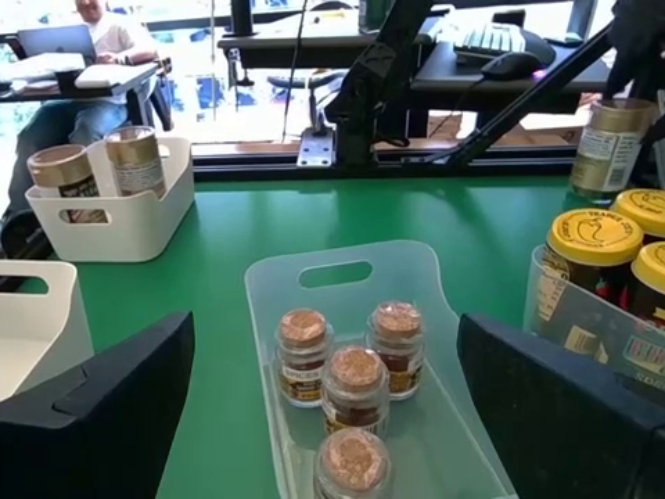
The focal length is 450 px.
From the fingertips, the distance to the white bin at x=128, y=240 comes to 0.40 metres.
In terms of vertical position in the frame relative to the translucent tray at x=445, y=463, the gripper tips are further up.
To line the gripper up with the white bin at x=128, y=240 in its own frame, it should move 0.16 metres left and 0.09 metres down.
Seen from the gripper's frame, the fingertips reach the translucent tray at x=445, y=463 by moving 0.10 metres right, 0.16 metres down and 0.12 metres forward.
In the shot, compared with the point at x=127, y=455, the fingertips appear higher.
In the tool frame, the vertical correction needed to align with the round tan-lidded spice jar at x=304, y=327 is 0.09 metres down.
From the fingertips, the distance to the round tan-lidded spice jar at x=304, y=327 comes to 0.18 metres.
